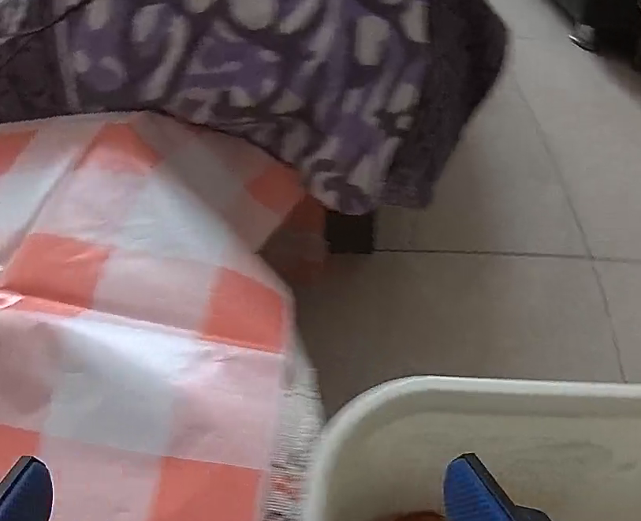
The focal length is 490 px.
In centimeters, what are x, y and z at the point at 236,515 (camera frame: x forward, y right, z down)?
(14.8, -2.7, 8.6)

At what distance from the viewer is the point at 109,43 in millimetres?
322

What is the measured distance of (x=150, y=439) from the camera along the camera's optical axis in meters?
0.166

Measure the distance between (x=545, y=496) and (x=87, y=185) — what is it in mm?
345

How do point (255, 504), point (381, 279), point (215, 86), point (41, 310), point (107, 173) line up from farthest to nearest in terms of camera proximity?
point (381, 279), point (215, 86), point (107, 173), point (41, 310), point (255, 504)

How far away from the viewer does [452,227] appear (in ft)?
1.894

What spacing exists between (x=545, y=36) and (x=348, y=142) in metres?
0.873

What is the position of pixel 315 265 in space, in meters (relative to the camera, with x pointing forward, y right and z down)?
(0.521, -0.005, 0.005)

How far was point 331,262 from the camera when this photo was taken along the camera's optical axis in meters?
0.549

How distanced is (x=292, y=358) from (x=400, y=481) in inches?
3.47

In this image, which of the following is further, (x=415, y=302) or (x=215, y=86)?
(x=415, y=302)

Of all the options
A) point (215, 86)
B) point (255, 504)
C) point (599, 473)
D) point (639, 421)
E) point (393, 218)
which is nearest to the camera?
point (255, 504)

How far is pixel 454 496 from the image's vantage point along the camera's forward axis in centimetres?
10.2

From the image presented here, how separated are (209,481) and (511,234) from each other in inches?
20.04

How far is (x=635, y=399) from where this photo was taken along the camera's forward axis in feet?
0.537

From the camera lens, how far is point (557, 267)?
53.5cm

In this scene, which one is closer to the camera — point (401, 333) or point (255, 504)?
point (255, 504)

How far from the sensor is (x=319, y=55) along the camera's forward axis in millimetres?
303

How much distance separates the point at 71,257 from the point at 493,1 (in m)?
1.179

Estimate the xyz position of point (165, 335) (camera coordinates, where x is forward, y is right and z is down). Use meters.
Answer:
(0.203, -0.067, 0.032)

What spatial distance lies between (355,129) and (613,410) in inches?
9.19

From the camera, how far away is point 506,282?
0.525 metres

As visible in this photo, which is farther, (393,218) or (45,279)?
(393,218)
